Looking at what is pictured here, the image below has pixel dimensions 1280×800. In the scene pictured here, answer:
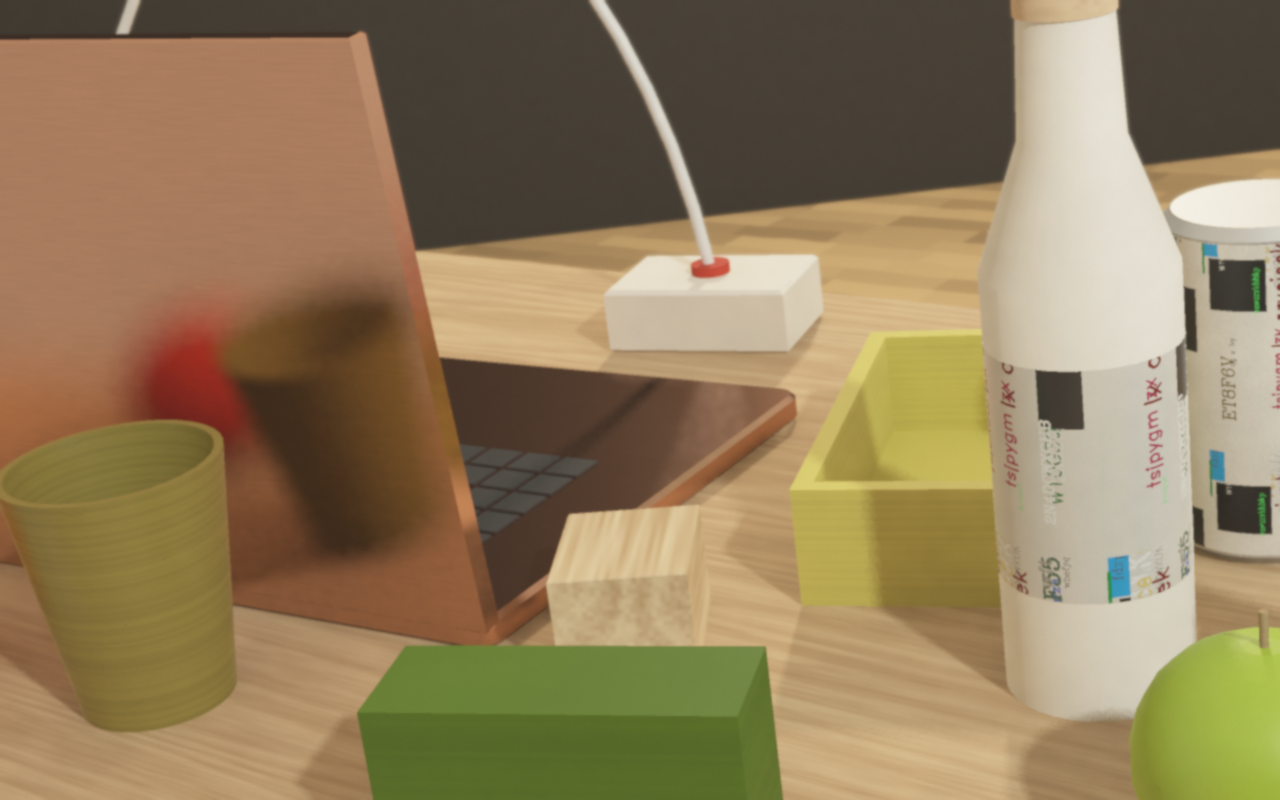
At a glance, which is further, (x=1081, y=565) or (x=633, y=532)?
(x=633, y=532)

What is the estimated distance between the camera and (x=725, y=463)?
89.2 centimetres

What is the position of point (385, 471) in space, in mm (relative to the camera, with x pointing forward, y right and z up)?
(751, -88, -25)

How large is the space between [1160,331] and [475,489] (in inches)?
13.11

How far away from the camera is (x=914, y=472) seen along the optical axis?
2.835ft

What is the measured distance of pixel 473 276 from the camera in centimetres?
121.4

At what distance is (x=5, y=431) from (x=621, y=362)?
30.7 centimetres

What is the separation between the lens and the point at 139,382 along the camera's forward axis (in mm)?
799

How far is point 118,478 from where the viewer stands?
2.536 feet

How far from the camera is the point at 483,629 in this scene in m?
0.761

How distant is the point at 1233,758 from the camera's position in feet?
1.787

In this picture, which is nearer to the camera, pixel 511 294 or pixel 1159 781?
pixel 1159 781

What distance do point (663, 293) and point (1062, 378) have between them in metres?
0.423

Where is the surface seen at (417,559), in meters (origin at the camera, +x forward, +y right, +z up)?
(0.762, -0.078, -0.056)

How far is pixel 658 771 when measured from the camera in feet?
1.974

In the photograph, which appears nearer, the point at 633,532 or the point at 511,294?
the point at 633,532

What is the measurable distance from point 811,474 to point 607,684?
17.4 cm
